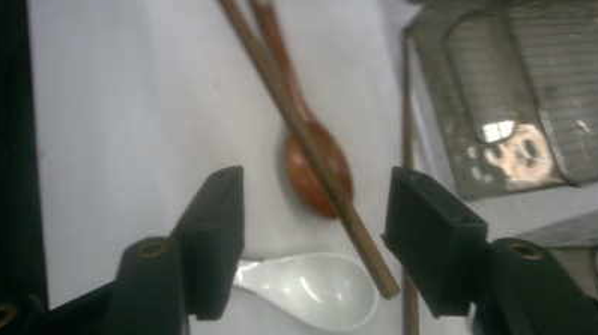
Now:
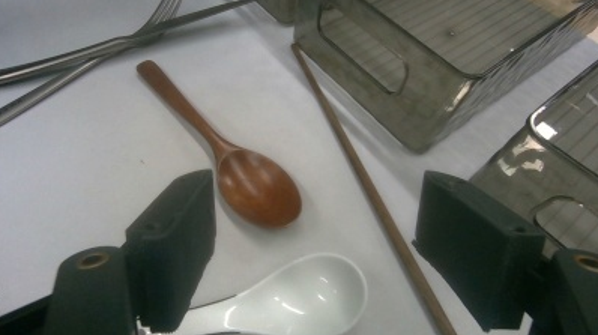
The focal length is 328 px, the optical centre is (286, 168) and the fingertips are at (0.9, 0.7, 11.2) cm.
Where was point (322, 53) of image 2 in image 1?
[431, 52]
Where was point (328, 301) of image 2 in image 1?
[343, 301]
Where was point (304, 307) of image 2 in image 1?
[322, 297]
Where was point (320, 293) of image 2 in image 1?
[340, 293]
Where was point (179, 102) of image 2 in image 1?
[273, 39]
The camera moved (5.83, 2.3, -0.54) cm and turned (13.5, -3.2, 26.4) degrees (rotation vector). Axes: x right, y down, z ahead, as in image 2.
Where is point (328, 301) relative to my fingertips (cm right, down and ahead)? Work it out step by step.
In image 1: (343, 301)
Lens distortion: small
With the camera's turn undone = (343, 301) rotated by (-13.5, 3.2, -26.4) degrees = (450, 351)
Shift in x = 450 - 328 = 122 px
Pixels from centre = 450 - 286 = 164 px
Depth = (focal length · move right - pixels from centre · move ahead) / shift = (328 · 5.83 - 164 · (-0.54)) / 122 = (1912.24 - (-88.56)) / 122 = 2000.8 / 122 = 16.4 cm
Right of the camera = (x - centre x) · depth / focal length = (328 - 286) · 16.4 / 328 = 2.1 cm
Down from the camera = (y - centre y) · depth / focal length = (301 - 168) · 16.4 / 328 = 6.6 cm
Offset = (right, down, depth) - fingertips = (2.1, 6.6, 16.4) - (0.9, 0.7, 11.2) = (1.2, 5.9, 5.2) cm
If I closed now, would that point be between the fingertips? no
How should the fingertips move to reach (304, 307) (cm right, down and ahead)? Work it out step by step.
In image 1: (322, 297)
Lens distortion: small
With the camera's turn undone = (322, 297) rotated by (-13.5, 3.2, -26.4) degrees = (426, 357)
Shift in x = 426 - 304 = 122 px
Pixels from centre = 426 - 286 = 140 px
Depth = (focal length · move right - pixels from centre · move ahead) / shift = (328 · 5.83 - 140 · (-0.54)) / 122 = (1912.24 - (-75.6)) / 122 = 1987.84 / 122 = 16.3 cm
Right of the camera = (x - centre x) · depth / focal length = (304 - 286) · 16.3 / 328 = 0.9 cm
Down from the camera = (y - centre y) · depth / focal length = (307 - 168) · 16.3 / 328 = 6.9 cm
Offset = (right, down, depth) - fingertips = (0.9, 6.9, 16.3) - (0.9, 0.7, 11.2) = (0.0, 6.2, 5.1) cm
If I closed now, would that point be between the fingertips? no
